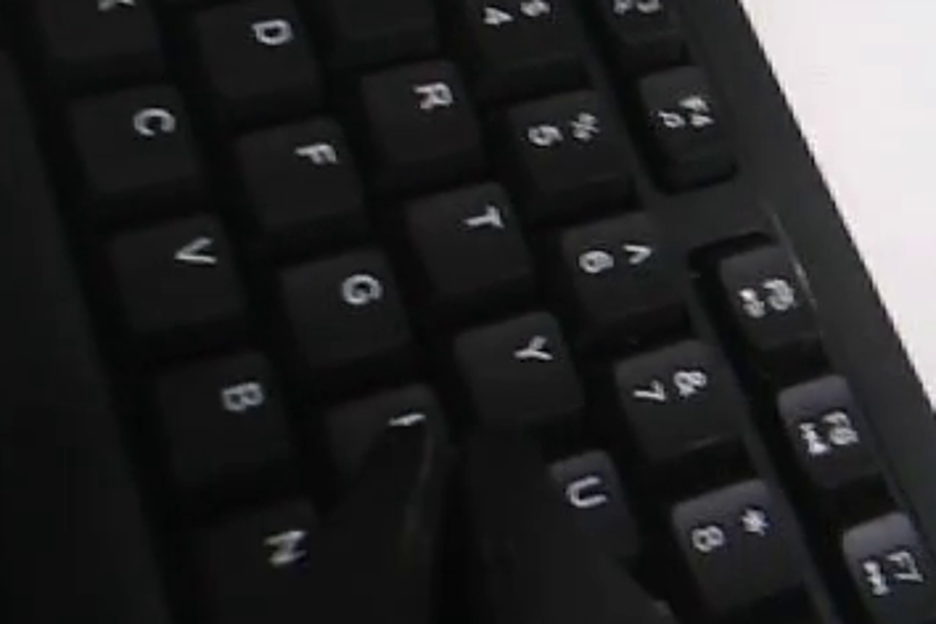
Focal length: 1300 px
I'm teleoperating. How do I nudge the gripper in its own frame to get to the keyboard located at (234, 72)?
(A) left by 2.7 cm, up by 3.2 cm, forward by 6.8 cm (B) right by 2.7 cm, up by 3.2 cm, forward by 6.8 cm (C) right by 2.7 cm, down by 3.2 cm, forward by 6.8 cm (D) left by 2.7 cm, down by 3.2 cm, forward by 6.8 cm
A
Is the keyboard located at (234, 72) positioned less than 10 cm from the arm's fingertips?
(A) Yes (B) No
A
